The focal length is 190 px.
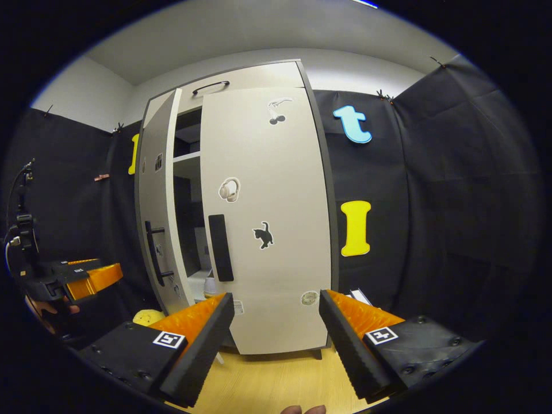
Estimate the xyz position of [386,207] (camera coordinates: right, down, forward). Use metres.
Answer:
(0.601, -0.002, 0.883)

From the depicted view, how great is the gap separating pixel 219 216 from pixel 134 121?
138.7cm

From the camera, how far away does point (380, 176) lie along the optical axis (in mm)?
886

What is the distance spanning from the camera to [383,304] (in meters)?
0.893

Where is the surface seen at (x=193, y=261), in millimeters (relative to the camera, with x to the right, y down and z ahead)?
(-335, 250, 670)

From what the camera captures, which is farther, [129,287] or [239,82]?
[129,287]

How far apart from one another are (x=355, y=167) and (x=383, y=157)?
20.9cm

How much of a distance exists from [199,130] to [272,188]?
1.422ft

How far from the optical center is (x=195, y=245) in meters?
0.710

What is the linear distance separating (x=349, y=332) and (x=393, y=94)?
1.540 m

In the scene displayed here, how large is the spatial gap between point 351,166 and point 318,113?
580 mm

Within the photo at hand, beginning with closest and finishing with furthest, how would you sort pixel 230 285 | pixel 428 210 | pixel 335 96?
pixel 230 285
pixel 428 210
pixel 335 96

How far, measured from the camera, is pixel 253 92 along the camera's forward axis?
390mm

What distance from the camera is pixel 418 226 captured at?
80.7 centimetres

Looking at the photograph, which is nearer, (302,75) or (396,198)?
(302,75)

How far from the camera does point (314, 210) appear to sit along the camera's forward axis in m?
0.383

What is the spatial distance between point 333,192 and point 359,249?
659 mm

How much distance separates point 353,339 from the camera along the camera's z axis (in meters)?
0.065

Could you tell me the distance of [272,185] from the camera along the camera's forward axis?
379mm

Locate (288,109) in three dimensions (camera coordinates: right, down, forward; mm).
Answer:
(31, -264, 386)

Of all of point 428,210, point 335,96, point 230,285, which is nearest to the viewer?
point 230,285

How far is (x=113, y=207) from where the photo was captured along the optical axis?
0.872 metres

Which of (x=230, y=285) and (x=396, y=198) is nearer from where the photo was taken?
(x=230, y=285)
